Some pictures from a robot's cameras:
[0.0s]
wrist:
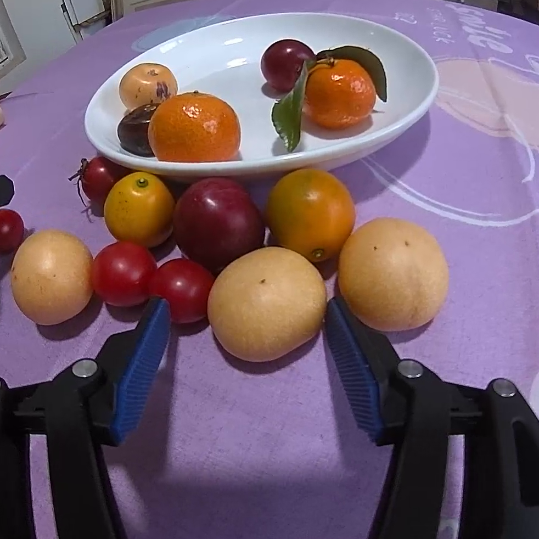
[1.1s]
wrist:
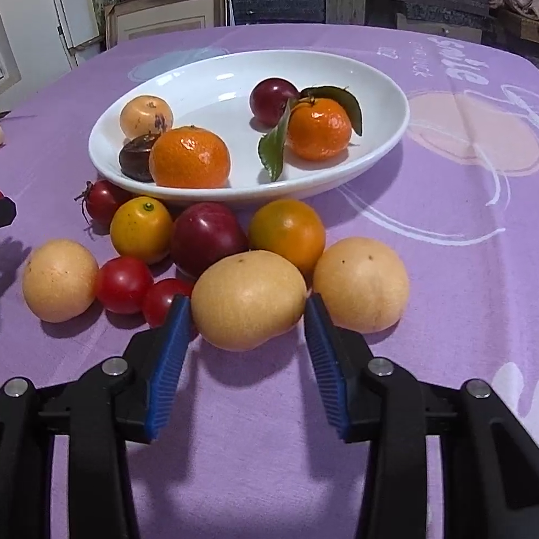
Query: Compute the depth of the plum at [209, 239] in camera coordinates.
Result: About 15.4 centimetres
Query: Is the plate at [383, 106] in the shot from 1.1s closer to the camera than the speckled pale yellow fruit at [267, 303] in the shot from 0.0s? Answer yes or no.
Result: No
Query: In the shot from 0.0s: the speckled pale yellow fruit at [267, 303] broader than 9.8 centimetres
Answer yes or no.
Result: No
